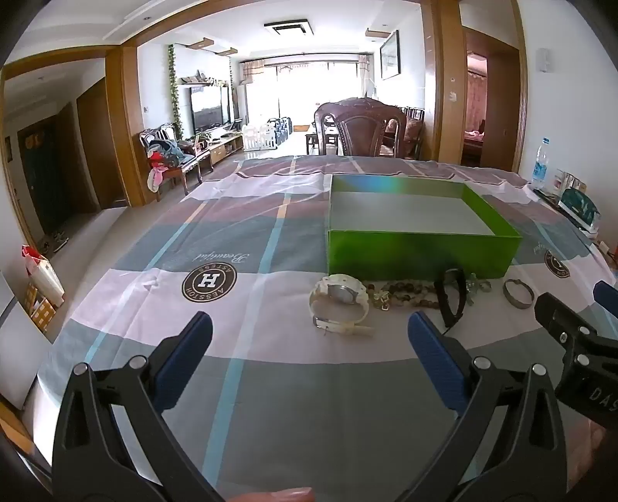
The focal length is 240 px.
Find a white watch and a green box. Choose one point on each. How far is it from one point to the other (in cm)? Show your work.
White watch: pixel (344, 288), depth ≈ 24.1 cm
Green box: pixel (475, 239), depth ≈ 23.7 cm
Difference in the image plane ≈ 17.3 cm
Depth difference = 24.1 − 23.7 = 0.4 cm
Straight-line distance = √(difference in the image plane² + depth difference²) = √(17.3² + 0.4²) = 17.3 cm
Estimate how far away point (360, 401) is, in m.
0.167
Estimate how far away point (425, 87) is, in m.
2.054
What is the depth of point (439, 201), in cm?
41.7
